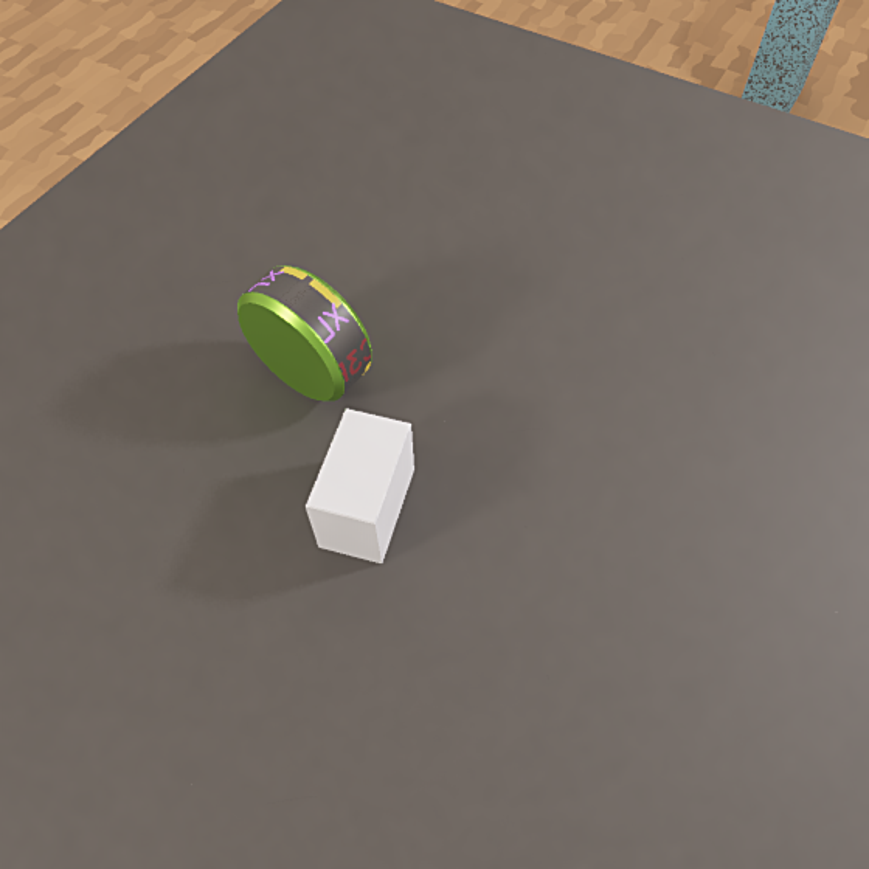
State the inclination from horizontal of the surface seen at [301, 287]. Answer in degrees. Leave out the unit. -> 4
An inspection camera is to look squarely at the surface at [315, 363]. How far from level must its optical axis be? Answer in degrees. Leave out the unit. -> 1
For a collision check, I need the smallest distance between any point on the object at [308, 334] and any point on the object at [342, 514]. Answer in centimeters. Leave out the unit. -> 2.5
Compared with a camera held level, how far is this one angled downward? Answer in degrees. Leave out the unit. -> 58
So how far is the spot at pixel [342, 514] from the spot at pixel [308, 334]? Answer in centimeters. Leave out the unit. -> 10.7
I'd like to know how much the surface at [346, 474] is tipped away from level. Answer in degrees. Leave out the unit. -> 0
